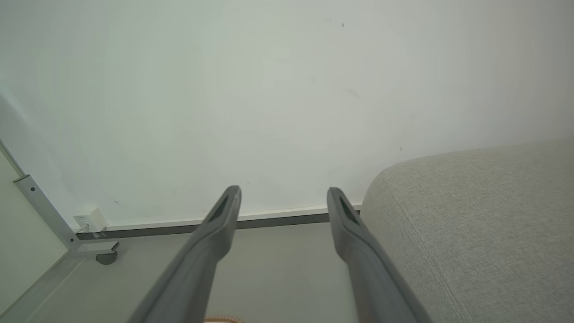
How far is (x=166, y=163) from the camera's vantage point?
0.723m

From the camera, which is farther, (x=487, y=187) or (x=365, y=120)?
(x=365, y=120)

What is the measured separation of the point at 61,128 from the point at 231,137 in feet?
1.890

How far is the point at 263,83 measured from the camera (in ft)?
1.894

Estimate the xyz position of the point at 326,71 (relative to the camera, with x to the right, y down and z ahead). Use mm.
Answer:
(102, -273, 551)

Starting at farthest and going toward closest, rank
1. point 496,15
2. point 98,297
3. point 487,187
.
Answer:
point 98,297 → point 496,15 → point 487,187

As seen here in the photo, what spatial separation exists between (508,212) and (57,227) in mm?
1164

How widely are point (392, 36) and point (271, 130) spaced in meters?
0.376

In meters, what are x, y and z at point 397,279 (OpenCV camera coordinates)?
(0.033, 0.029, 0.063)

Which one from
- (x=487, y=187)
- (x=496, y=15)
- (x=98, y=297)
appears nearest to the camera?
(x=487, y=187)

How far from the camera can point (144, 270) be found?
743mm

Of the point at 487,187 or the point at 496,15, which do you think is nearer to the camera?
the point at 487,187

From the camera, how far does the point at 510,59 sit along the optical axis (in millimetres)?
498

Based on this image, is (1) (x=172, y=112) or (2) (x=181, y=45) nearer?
(2) (x=181, y=45)

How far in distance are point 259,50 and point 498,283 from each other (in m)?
0.604

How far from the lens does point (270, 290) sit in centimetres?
61.0

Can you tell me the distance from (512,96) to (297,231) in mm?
726

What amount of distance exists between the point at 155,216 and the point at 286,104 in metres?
0.668

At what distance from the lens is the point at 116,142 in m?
0.700

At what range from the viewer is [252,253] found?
2.421ft

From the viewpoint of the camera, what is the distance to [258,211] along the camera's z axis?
0.797m

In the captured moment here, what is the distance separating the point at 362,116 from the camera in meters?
0.600

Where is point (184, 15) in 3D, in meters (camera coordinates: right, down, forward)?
(-0.245, -0.394, 0.514)
